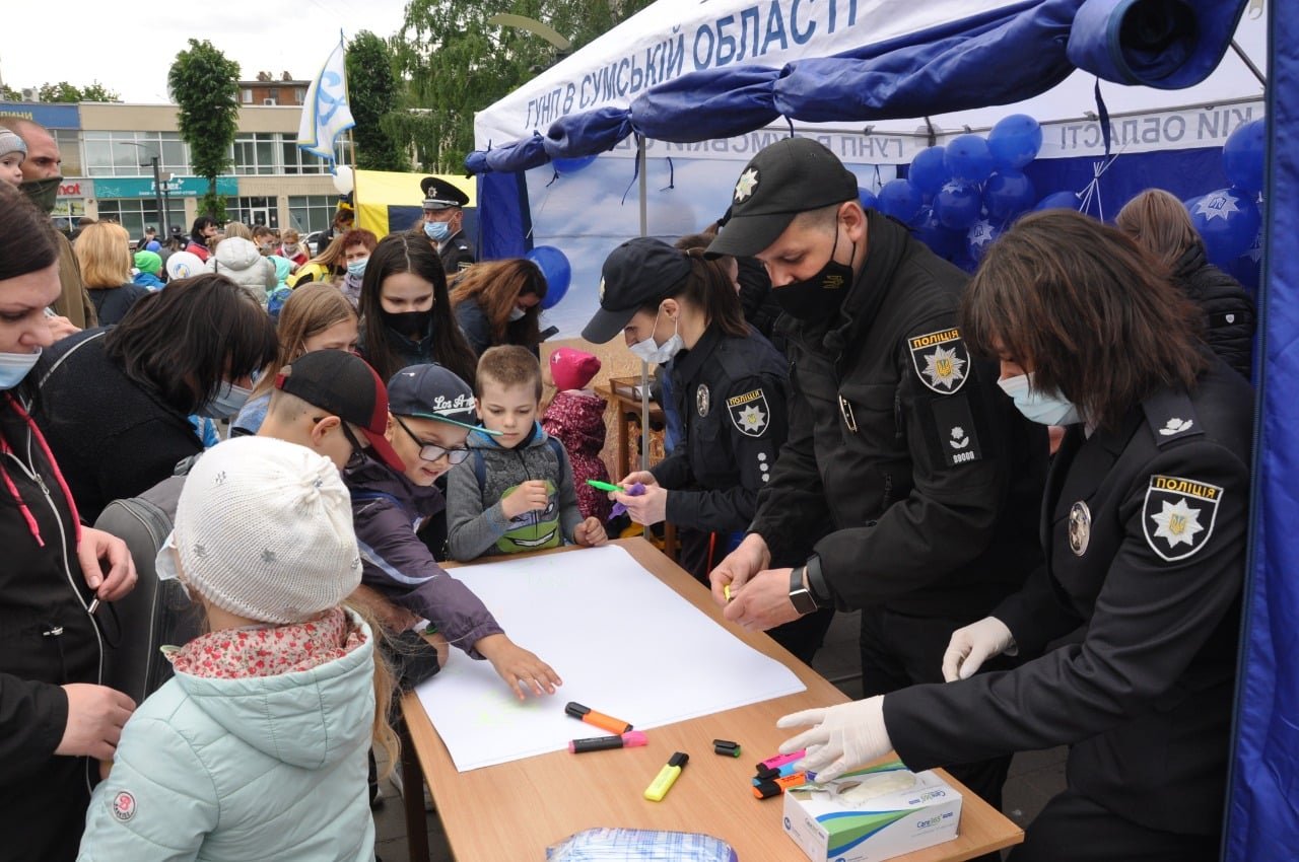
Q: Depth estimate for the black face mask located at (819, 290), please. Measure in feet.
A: 6.5
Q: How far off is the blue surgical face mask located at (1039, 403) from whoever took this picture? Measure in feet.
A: 5.4
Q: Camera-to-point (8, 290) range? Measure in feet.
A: 5.3
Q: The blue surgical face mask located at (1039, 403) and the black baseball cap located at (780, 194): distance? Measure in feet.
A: 1.8
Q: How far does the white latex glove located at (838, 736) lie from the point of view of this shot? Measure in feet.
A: 5.3
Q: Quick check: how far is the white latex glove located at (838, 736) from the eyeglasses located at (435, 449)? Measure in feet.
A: 3.1
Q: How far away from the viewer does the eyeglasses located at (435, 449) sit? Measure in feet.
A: 7.3
